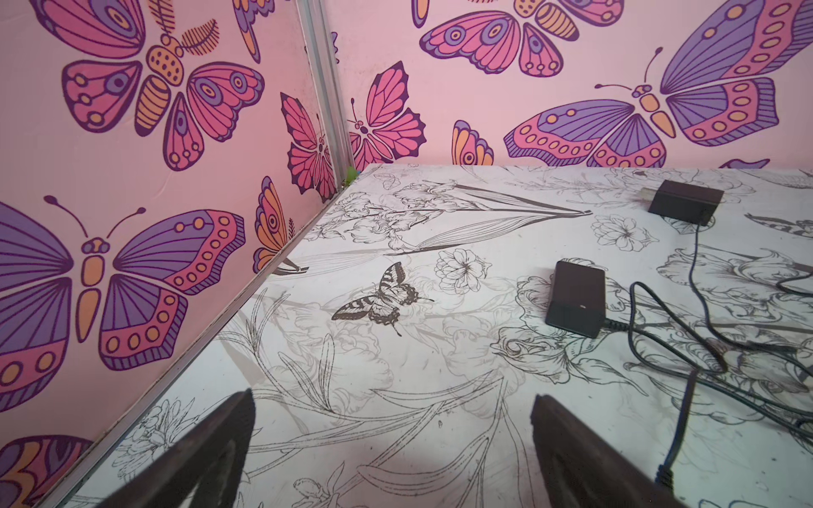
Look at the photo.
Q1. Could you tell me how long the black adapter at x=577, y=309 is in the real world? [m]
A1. 0.053 m

